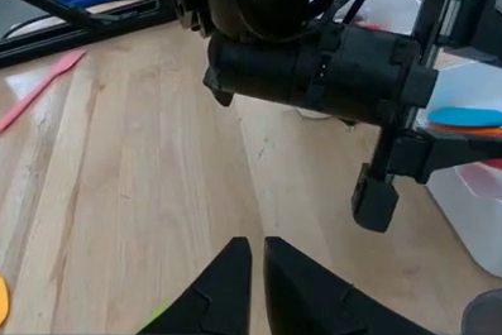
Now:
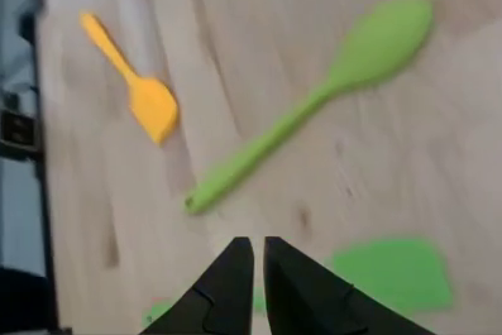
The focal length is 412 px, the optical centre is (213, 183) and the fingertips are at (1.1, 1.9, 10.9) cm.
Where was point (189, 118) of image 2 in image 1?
[12, 328]
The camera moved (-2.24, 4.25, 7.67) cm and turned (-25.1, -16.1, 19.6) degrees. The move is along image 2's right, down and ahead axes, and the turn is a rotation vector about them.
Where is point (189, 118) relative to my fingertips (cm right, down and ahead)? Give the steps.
Match in image 1: (12, 328)
Lens distortion: small
Corrected for the turn = (12, 328) rotated by (25.1, 16.1, -19.6) degrees = (171, 172)
Shift in y = 172 - 118 = 54 px
Pixels from centre = 172 - 183 = -11 px
Depth = (focal length * move down - pixels from centre * move ahead) / shift = (412 * 4.25 - (-11) * 7.67) / 54 = (1751 - (-84.37)) / 54 = 1835.37 / 54 = 34.0 cm
Right of the camera = (x - centre x) * depth / focal length = (189 - 213) * 34.0 / 412 = -2.0 cm
Down from the camera = (y - centre y) * depth / focal length = (118 - 183) * 34.0 / 412 = -5.4 cm
From the fingertips = (right, down, depth) - fingertips = (-2.0, -5.4, 34.0) - (1.1, 1.9, 10.9) = (-3.1, -7.3, 23.1) cm
Would the fingertips close on that exact spot? no
